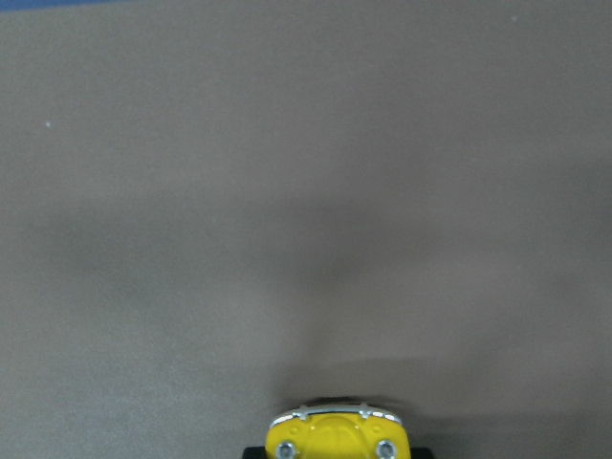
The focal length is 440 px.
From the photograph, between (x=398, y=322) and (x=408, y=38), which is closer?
(x=408, y=38)

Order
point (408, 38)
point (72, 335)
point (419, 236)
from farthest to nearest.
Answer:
point (72, 335) → point (419, 236) → point (408, 38)

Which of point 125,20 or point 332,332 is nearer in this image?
point 125,20

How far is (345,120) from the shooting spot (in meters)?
0.118

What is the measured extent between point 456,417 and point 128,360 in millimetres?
116

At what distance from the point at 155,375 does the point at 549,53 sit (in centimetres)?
15.4

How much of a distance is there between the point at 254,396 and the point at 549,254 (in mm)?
106

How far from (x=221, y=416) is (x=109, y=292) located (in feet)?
0.198

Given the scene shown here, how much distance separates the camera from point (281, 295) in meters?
0.140

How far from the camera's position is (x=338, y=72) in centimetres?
11.4

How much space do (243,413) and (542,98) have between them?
5.43 inches

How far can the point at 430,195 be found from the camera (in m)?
0.125

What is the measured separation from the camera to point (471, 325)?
0.461 ft

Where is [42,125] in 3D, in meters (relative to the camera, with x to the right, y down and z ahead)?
(-0.073, -0.029, 0.123)

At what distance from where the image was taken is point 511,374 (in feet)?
0.482

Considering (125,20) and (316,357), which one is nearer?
(125,20)

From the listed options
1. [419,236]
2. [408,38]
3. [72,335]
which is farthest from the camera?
[72,335]

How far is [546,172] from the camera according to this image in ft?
0.396

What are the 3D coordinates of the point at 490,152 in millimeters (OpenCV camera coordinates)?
(50, -21, 119)

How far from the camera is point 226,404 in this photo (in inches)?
6.24

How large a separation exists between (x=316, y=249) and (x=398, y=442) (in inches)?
2.64

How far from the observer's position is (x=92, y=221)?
134 millimetres

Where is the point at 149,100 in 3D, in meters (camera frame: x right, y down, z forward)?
(-0.042, -0.035, 0.119)
